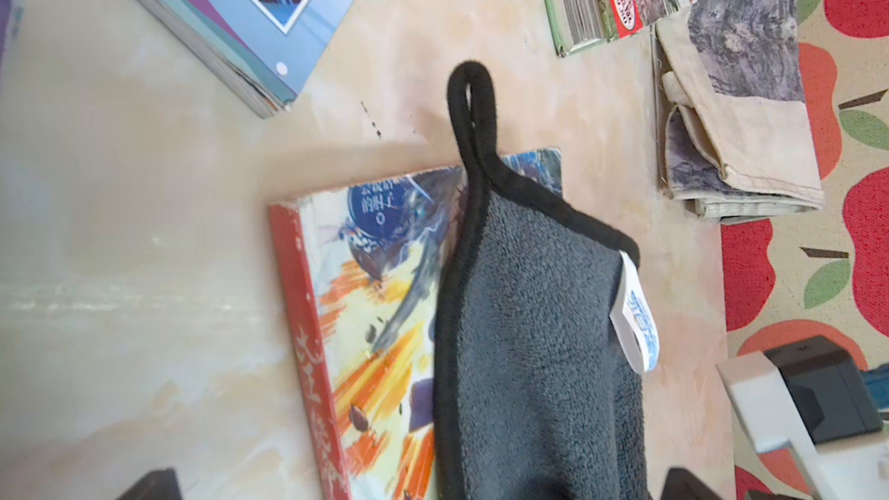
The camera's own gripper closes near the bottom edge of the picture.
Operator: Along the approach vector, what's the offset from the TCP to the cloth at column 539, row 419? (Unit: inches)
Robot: Around 2.9 inches
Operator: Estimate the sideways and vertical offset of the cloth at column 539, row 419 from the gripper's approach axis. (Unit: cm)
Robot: 4.6 centimeters to the right and 6.6 centimeters down
